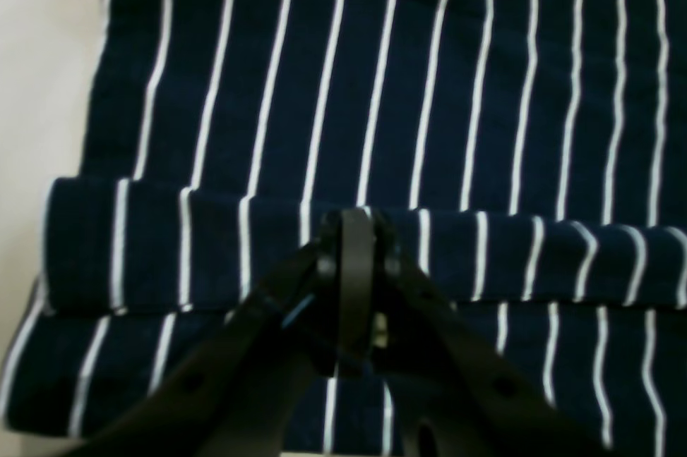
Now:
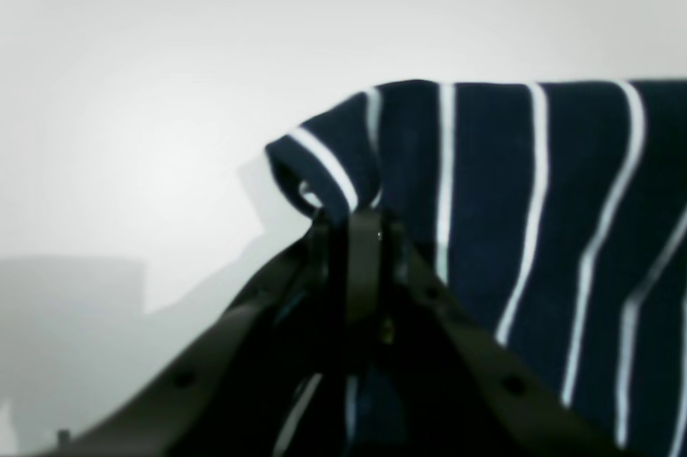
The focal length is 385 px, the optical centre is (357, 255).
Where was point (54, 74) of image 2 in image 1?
out of view
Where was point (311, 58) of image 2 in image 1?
out of view
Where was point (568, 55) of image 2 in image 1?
out of view
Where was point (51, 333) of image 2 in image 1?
out of view
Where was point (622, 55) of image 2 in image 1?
out of view
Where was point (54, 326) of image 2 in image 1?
out of view
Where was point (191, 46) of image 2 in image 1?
out of view
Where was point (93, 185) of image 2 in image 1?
out of view
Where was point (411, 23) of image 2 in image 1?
out of view
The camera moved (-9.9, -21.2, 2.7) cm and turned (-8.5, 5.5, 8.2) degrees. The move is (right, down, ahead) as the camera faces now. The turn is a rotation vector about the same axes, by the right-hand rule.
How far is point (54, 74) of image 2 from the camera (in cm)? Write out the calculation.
In image 1: out of view, so can't triangulate
Depth ≈ 15.7 cm
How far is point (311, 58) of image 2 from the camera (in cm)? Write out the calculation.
In image 1: out of view, so can't triangulate
Depth ≈ 17.8 cm
